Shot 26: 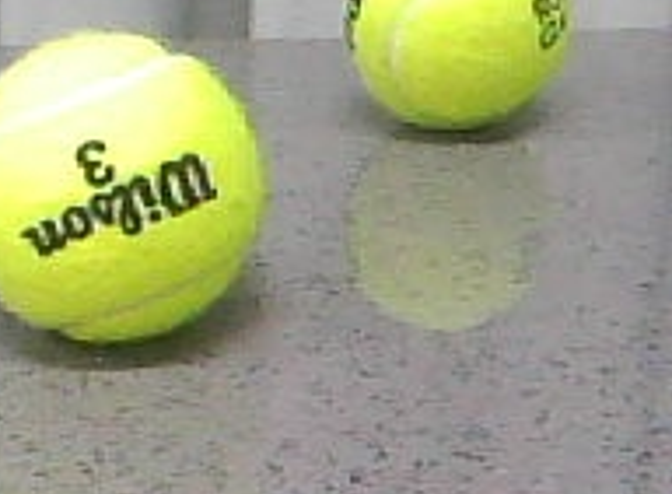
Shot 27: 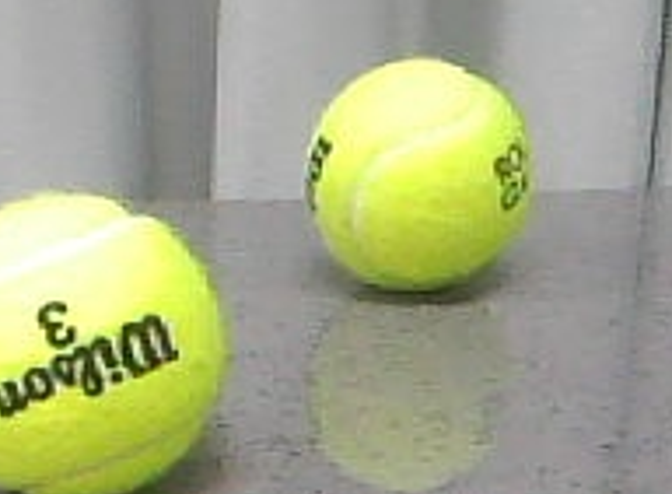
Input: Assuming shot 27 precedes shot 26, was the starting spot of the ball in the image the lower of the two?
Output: Yes.
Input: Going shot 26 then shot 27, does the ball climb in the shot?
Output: No.
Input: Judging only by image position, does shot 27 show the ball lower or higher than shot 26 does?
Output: Lower.
